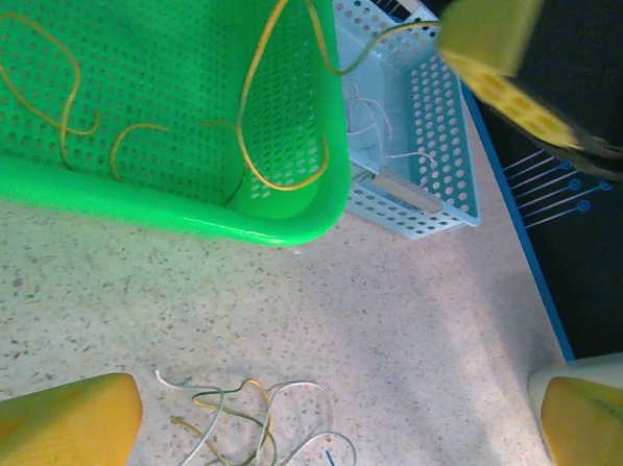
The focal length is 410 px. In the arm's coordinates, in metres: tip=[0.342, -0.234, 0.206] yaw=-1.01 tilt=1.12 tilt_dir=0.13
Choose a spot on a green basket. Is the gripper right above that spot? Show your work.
Green basket: at (165, 63)
Spot straight below the gripper: (116, 431)
Offset right in the image ≈ -0.031 m, ignoring height (the point only appears right of the landing spot because of the viewpoint)
Offset up in the image ≈ 0.266 m
Image right, in the arm's axes = (cos(yaw), sin(yaw)) = (cos(-1.01), sin(-1.01)) = (0.532, -0.847)
Image up, in the arm's axes = (-sin(yaw), cos(yaw)) = (0.847, 0.532)
Move = offset right · image right + offset up · image up = -0.031 · (0.532, -0.847) + 0.266 · (0.847, 0.532) = (0.209, 0.168) m
New position = tip + move = (0.342, -0.234) + (0.209, 0.168) = (0.551, -0.066) m
Length of the move = √(0.209² + 0.168²) = 0.268 m
Lined up (within 0.02 m)? 0.268 ≥ 0.02, so no
